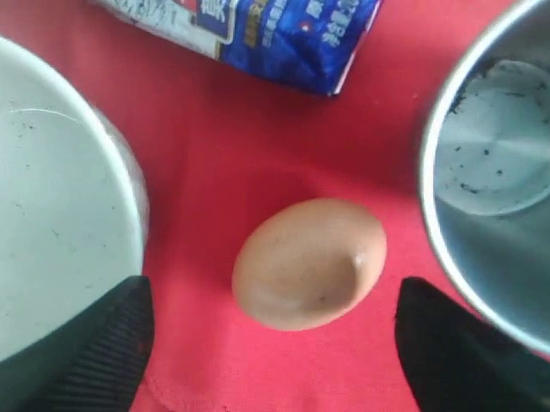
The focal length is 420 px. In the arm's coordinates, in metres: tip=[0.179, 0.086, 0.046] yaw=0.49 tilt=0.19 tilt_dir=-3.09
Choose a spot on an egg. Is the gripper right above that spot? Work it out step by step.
Egg: at (309, 262)
Going straight down, the gripper lands at: (287, 276)
Error right in the picture ≈ 0.007 m
Error up in the picture ≈ 0.005 m
Picture right, in the arm's axes = (cos(yaw), sin(yaw)) = (cos(0.49), sin(0.49)) = (0.882, 0.471)
Picture up, in the arm's axes = (-sin(yaw), cos(yaw)) = (-0.471, 0.882)
Move = error right × picture right + error up × picture up = 0.007 × (0.882, 0.471) + 0.005 × (-0.471, 0.882) = (0.004, 0.008) m
Goal = tip + move = (0.179, 0.086) + (0.004, 0.008) = (0.183, 0.094) m
Distance to move = √(0.004² + 0.008²) = 0.009 m
Lined up (within 0.02 m)? 0.009 < 0.02, so yes
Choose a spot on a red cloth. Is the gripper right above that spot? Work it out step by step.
Red cloth: at (258, 129)
Going straight down, the gripper lands at: (287, 276)
Error right in the picture ≈ -0.018 m
Error up in the picture ≈ 0.043 m
Picture right, in the arm's axes = (cos(yaw), sin(yaw)) = (cos(0.49), sin(0.49)) = (0.882, 0.471)
Picture up, in the arm's axes = (-sin(yaw), cos(yaw)) = (-0.471, 0.882)
Move = error right × picture right + error up × picture up = -0.018 × (0.882, 0.471) + 0.043 × (-0.471, 0.882) = (-0.036, 0.029) m
Goal = tip + move = (0.179, 0.086) + (-0.036, 0.029) = (0.143, 0.115) m
Distance to move = √((-0.036)² + 0.029²) = 0.046 m
Lined up (within 0.02 m)? 0.046 ≥ 0.02, so no
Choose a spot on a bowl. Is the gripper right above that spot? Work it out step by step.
Bowl: at (51, 215)
Going straight down, the gripper lands at: (287, 276)
Error right in the picture ≈ -0.106 m
Error up in the picture ≈ 0.002 m
Picture right, in the arm's axes = (cos(yaw), sin(yaw)) = (cos(0.49), sin(0.49)) = (0.882, 0.471)
Picture up, in the arm's axes = (-sin(yaw), cos(yaw)) = (-0.471, 0.882)
Move = error right × picture right + error up × picture up = -0.106 × (0.882, 0.471) + 0.002 × (-0.471, 0.882) = (-0.094, -0.048) m
Goal = tip + move = (0.179, 0.086) + (-0.094, -0.048) = (0.085, 0.038) m
Distance to move = √((-0.094)² + (-0.048)²) = 0.106 m
Lined up (within 0.02 m)? 0.106 ≥ 0.02, so no
